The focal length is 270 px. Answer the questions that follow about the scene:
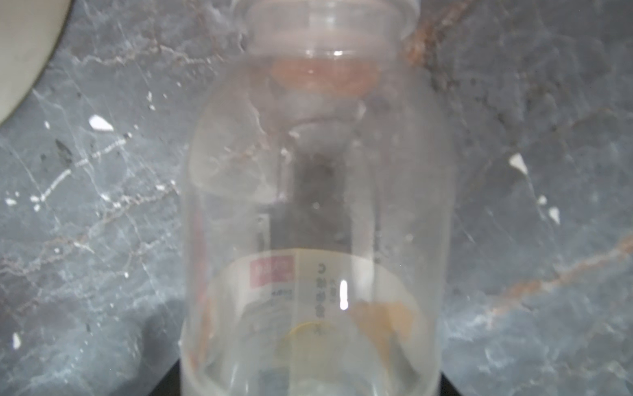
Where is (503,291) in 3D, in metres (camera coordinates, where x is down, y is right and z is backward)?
(0.035, 0.076, -0.116)

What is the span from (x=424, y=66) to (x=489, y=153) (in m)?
0.04

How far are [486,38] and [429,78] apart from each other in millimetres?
23

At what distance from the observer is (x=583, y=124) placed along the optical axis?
0.339 feet

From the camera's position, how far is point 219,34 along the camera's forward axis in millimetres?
96

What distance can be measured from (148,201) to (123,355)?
0.223ft

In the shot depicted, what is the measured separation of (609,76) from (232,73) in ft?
0.45

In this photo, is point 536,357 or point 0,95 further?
point 536,357

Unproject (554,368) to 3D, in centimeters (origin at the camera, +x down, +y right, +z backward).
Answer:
(6.8, 10.1, -12.3)

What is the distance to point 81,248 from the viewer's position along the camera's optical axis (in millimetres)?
111

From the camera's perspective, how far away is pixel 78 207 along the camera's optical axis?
10.8cm

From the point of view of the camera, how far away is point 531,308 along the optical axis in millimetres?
117

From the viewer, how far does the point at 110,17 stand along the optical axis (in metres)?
0.09

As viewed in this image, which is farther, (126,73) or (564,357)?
(564,357)

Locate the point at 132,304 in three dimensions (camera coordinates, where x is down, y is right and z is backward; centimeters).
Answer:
(4.3, -7.9, -11.6)

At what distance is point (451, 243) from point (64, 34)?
0.540 feet

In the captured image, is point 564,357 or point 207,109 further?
point 564,357

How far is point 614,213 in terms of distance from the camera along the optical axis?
0.11m

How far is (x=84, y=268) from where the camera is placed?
4.43 inches

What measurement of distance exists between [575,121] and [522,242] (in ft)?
0.15

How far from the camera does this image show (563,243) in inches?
4.41
